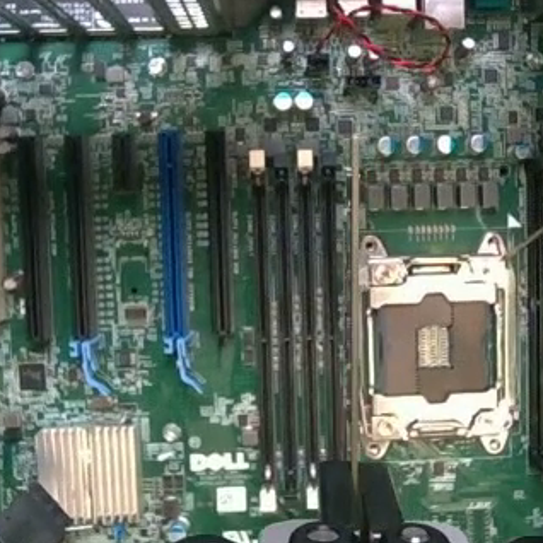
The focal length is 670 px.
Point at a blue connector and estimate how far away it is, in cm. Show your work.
Pixel: (171, 144)
Edge pixels: (163, 130), (184, 384)
Size in the image = sqrt((184 - 163)^2 + (384 - 130)^2) = 255 px
Physical size ≈ 11.1 cm
Distance = focal length * physical size / size in the image = 670 * 11.1 / 255 = 29.2 cm
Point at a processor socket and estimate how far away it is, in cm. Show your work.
Pixel: (439, 311)
Edge pixels: (438, 257), (440, 438)
Size in the image = sqrt((440 - 438)^2 + (438 - 257)^2) = 181 px
Physical size ≈ 8.4 cm
Distance = focal length * physical size / size in the image = 670 * 8.4 / 181 = 31.1 cm
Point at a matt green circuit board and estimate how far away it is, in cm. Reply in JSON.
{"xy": [460, 145], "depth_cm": 30.8}
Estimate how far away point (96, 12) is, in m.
0.27
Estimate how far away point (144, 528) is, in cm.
30.9
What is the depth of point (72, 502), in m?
0.30
